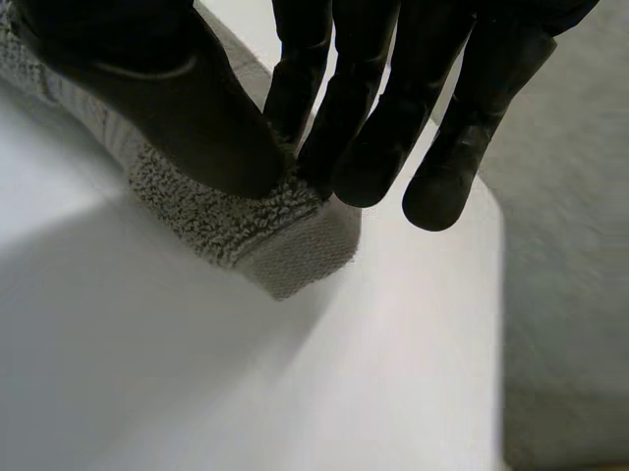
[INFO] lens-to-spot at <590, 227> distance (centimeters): 57.5
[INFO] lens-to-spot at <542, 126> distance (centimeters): 54.8
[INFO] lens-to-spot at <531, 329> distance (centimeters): 68.6
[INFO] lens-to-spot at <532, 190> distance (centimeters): 59.0
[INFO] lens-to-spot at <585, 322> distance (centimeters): 64.0
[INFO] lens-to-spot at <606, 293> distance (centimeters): 60.6
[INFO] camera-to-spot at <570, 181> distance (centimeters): 56.2
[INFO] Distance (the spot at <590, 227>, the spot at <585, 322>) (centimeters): 17.5
